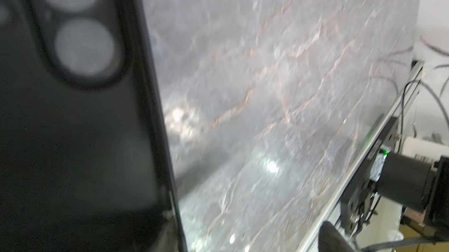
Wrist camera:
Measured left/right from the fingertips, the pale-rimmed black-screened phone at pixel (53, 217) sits 0.061 metres to the left.
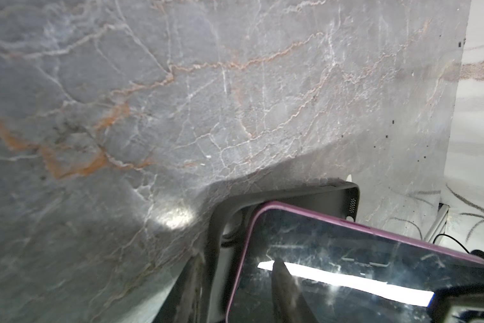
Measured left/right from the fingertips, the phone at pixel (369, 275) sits 0.075 metres to the right.
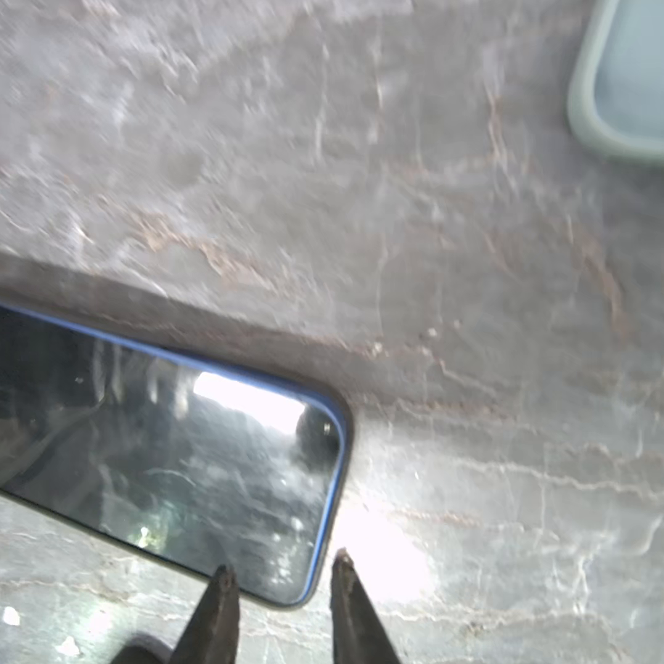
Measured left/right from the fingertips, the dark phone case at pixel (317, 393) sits 0.012 metres to the right.
